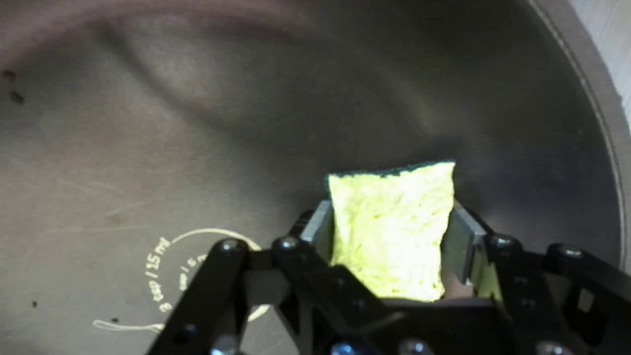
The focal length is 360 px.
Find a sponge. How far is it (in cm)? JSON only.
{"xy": [391, 231], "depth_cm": 14.8}
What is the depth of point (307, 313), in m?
0.094
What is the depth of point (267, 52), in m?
0.137
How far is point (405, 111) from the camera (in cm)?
15.0
